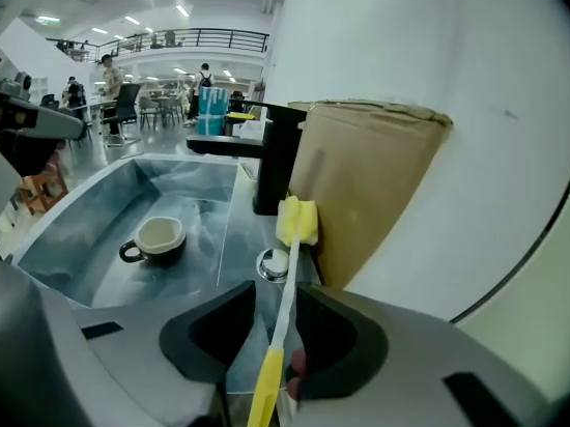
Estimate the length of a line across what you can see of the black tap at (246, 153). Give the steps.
Physical size ≈ 15.4 cm
Edge pixels: (186, 138), (292, 165)
Size in pixels = √((292 − 186)² + (165 − 138)²) = 109 px
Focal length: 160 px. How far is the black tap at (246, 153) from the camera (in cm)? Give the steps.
Depth = focal length × physical size / size in pixels = 160 × 15.4 / 109 = 22.6 cm
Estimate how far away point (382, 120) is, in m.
0.129
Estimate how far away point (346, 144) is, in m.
0.191
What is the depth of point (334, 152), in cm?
21.9
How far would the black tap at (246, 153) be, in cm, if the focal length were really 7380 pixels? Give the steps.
Depth = focal length × physical size / size in pixels = 7380 × 15.4 / 109 = 1042.7 cm
